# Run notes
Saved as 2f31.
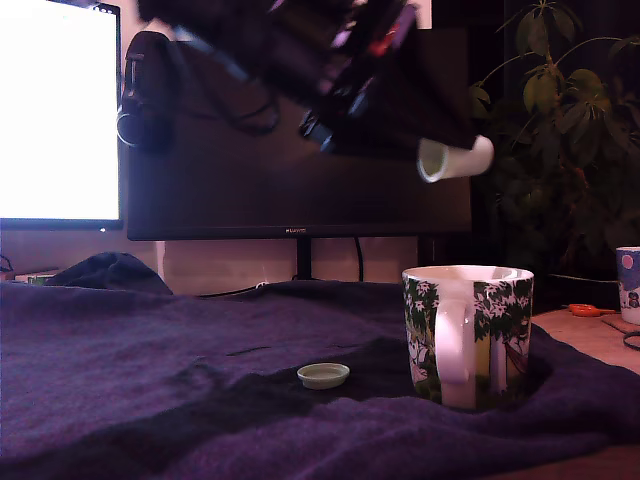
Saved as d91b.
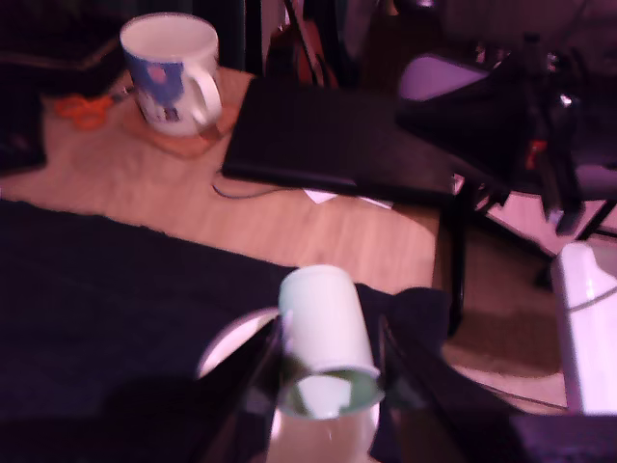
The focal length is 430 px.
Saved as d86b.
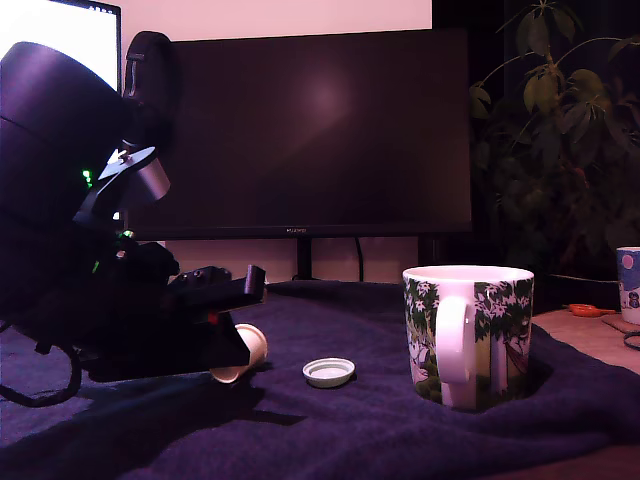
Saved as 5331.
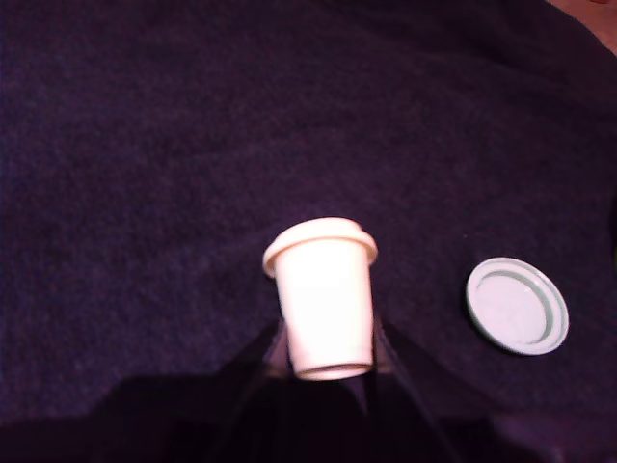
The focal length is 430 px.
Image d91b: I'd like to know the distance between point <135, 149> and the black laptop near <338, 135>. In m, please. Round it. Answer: Somewhere around 0.19 metres.
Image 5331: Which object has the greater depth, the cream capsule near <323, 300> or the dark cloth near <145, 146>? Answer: The more distant is the dark cloth.
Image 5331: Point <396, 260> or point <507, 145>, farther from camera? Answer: The more distant is point <507, 145>.
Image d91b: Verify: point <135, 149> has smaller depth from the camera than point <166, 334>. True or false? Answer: false
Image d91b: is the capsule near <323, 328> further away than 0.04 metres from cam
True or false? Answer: true
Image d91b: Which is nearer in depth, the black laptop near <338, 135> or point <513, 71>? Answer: Point <513, 71> sits closer.
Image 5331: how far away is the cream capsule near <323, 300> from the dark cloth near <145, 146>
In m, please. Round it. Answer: The distance is about 0.11 metres.
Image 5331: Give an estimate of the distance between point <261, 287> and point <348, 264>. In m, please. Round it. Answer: Just about 0.04 metres.
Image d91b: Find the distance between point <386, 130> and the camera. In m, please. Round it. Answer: I'd estimate 0.42 metres.
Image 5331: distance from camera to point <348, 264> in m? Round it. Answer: Maybe 0.12 metres.
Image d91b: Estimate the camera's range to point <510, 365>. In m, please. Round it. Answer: Maybe 1.15 metres.
